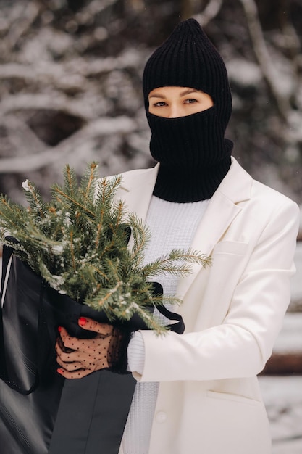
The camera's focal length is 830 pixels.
The black knit balaclava: how long (feet)? Answer in JSON. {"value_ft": 1.3}
Could you tell me how far apart the blazer pocket at pixel [231, 248] and the black knit balaclava at pixel [193, 132] really are (feet)? Answer in JSON. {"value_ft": 0.9}
What's the actual width across the polka dot glove (feet)? Answer in JSON. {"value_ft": 0.3}
Teleop here, how wide is the black knit balaclava so I can set the jaws (feet)? Answer in JSON. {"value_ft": 0.6}
